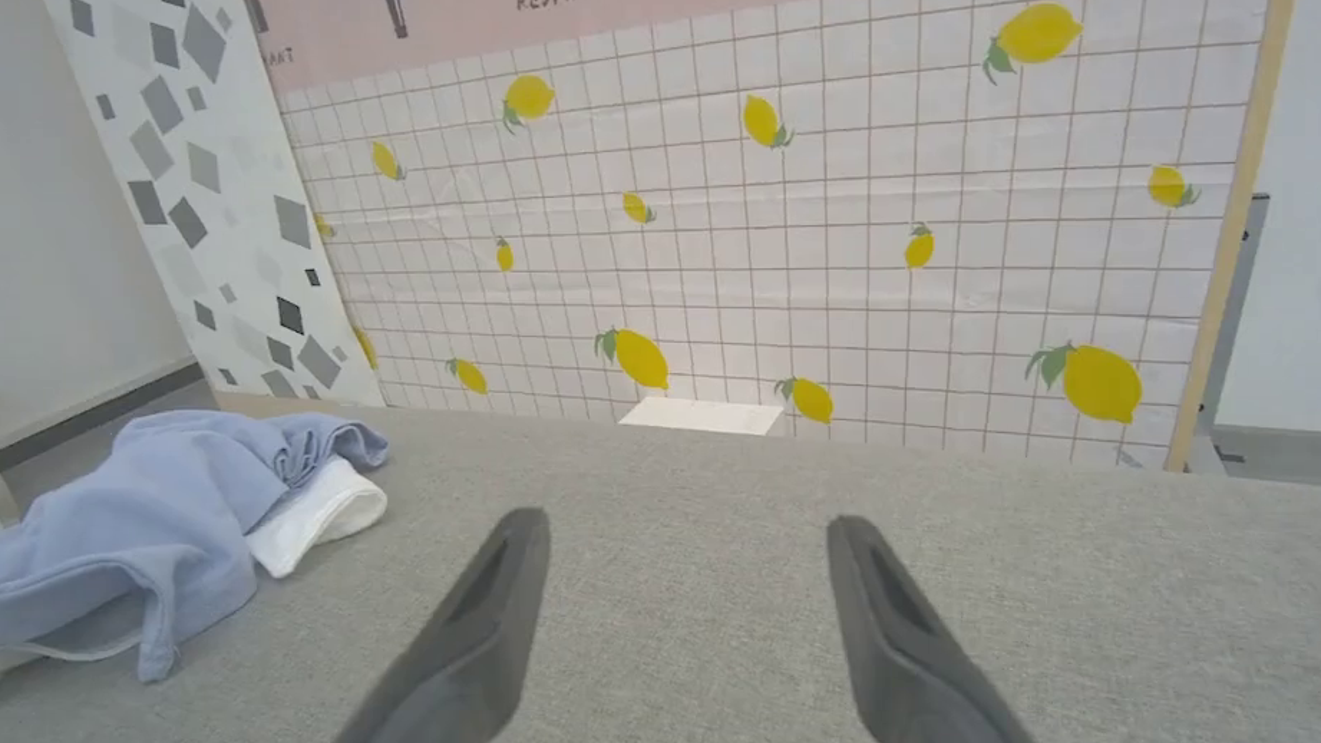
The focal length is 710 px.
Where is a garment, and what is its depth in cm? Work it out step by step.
Location: (134, 534)
Edge pixels: (90, 472), (211, 627)
Size in pixels = √((211 − 90)² + (627 − 472)²) = 197 px
Physical size ≈ 9.2 cm
Distance from the camera = focal length × physical size ÷ size in pixels = 710 × 9.2 ÷ 197 = 33.2 cm
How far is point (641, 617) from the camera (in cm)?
28.0
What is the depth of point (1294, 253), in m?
0.741
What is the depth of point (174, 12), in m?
0.993
